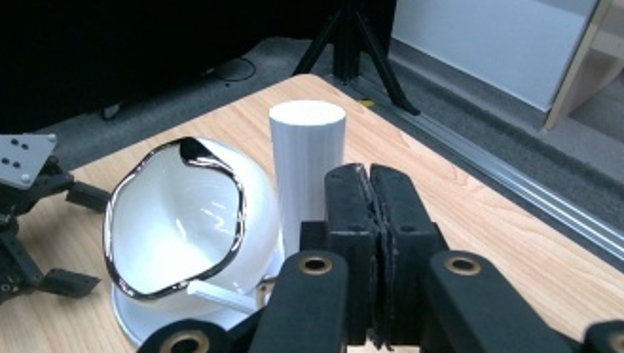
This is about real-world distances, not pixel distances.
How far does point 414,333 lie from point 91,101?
1607 mm

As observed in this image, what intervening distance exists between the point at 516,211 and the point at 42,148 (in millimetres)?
433

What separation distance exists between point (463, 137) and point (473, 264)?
1.494 m

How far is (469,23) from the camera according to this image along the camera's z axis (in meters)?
1.493

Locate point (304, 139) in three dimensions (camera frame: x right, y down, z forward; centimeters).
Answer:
(-0.2, -0.9, 10.2)

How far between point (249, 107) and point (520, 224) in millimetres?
359

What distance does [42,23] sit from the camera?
47.79 inches

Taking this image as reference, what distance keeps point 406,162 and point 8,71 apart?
129.2cm

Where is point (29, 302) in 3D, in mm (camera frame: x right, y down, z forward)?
(-240, 107, 359)

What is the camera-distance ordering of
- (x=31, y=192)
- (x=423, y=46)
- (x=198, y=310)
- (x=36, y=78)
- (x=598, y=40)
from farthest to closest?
(x=423, y=46), (x=36, y=78), (x=598, y=40), (x=31, y=192), (x=198, y=310)

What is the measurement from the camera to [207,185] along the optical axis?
35.5 centimetres

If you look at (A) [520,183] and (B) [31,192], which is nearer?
(B) [31,192]

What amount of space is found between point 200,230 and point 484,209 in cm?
28.2

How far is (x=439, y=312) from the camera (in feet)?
0.216

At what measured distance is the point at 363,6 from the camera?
149.8cm

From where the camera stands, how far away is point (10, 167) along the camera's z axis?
30.0cm

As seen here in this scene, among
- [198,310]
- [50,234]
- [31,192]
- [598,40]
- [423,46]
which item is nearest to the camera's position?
[198,310]

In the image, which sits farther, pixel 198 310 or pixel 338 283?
pixel 198 310

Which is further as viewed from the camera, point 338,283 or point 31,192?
point 31,192

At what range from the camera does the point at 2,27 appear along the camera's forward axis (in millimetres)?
1160

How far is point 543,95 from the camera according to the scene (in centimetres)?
139.5

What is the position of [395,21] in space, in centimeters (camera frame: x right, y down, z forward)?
(36.5, -67.3, 177.1)

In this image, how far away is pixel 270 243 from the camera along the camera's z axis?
0.994ft
